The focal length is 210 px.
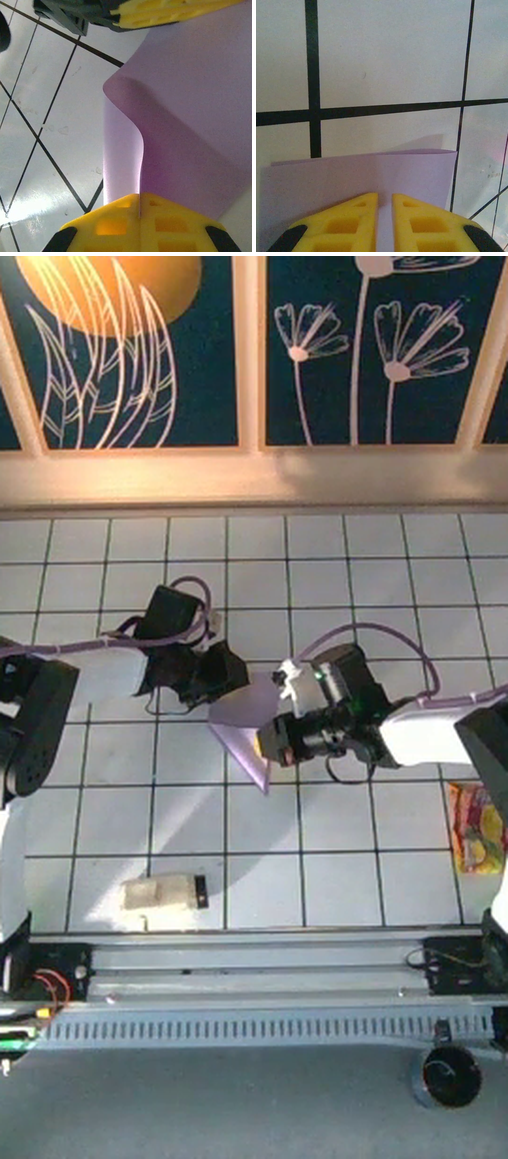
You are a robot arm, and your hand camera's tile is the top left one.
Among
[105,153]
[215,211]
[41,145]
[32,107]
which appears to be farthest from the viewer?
[32,107]

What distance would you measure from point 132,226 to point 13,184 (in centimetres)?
21.2

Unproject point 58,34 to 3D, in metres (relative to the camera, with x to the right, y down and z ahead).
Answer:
(-0.067, -0.092, 0.210)

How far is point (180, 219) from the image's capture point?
0.07 meters

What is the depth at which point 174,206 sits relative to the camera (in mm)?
76

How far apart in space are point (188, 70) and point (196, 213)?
2.84 inches

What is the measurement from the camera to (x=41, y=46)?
23.3cm

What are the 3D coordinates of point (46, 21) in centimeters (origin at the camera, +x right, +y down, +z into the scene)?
(-8.8, -11.6, 23.3)

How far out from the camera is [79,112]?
0.17 m

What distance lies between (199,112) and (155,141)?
0.03 m

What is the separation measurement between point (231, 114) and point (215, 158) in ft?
0.07

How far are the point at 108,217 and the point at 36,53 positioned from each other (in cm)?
22.4

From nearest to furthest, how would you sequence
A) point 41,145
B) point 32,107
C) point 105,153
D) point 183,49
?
point 183,49, point 105,153, point 41,145, point 32,107

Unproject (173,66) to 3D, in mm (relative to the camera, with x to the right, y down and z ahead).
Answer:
(26, -33, 116)

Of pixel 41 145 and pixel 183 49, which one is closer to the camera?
pixel 183 49

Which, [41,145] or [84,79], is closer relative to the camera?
[84,79]

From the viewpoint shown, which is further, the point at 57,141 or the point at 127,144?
the point at 57,141

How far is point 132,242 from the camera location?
56 millimetres

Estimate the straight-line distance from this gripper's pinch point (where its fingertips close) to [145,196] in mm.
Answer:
10

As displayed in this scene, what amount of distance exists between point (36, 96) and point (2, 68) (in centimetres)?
13.6

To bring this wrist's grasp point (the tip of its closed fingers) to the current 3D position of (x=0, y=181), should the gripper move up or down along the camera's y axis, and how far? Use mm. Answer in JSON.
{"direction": "down", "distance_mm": 32}

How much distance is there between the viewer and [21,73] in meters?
0.26

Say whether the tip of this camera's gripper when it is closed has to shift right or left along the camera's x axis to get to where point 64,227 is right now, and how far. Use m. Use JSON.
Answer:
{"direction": "left", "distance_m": 0.025}

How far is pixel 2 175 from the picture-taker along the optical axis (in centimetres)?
25.5

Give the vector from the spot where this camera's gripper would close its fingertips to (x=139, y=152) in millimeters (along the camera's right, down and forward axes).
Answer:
(2, -19, 30)

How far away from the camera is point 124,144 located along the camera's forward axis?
13.1cm

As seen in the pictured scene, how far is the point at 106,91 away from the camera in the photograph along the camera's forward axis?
0.491 ft
